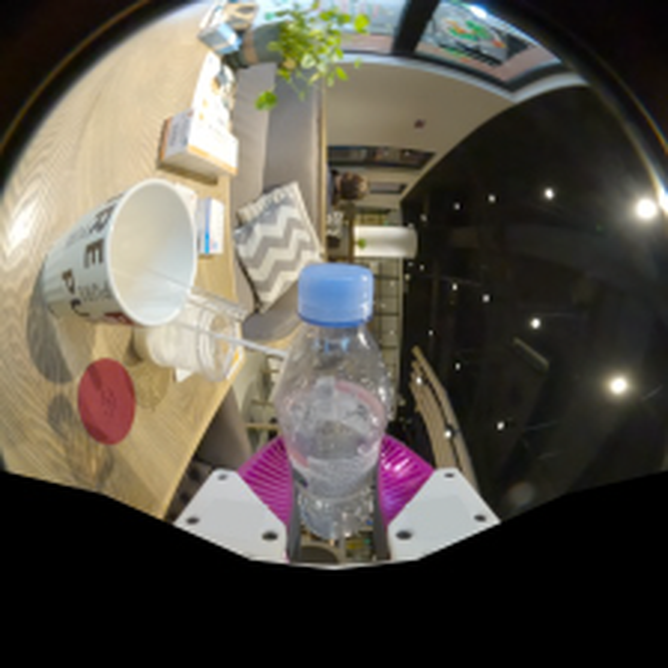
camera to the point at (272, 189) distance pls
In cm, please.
The point at (272, 189) sits about 119.4 centimetres away.

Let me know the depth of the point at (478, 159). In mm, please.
2411 millimetres from the camera.

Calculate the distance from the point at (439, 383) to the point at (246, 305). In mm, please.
About 4528 millimetres apart.

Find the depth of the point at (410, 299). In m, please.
About 5.803 metres from the camera.

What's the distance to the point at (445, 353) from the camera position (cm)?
It's 465.3 centimetres away.

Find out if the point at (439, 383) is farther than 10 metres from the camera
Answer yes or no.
No.

